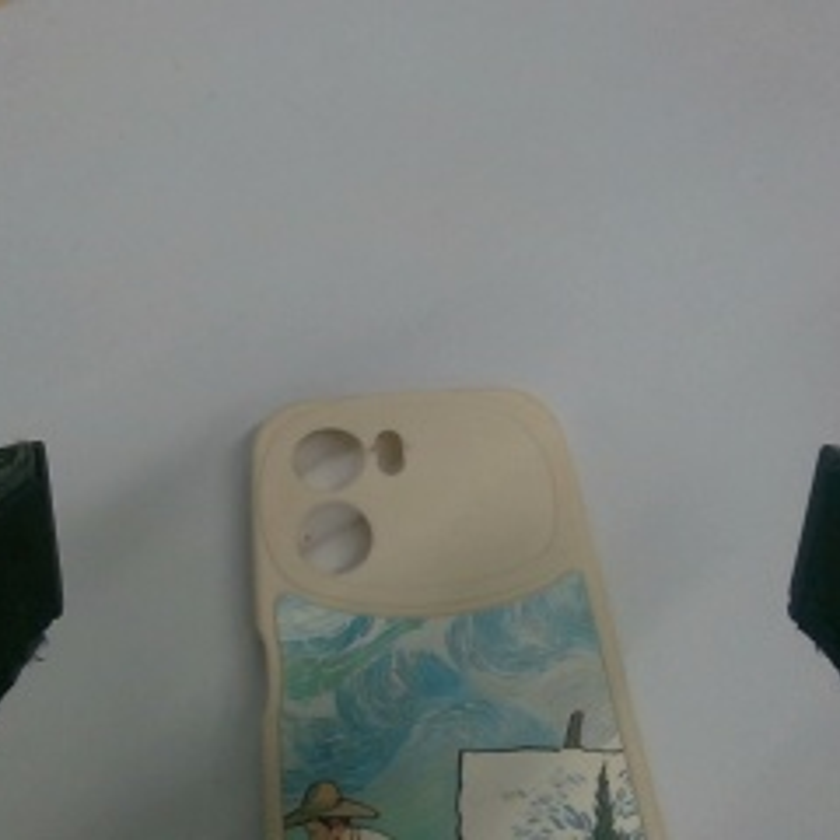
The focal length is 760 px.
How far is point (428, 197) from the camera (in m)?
0.254
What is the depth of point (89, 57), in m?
0.283
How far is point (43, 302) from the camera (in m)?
0.228
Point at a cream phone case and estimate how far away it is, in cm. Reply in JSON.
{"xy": [439, 593], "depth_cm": 17.8}
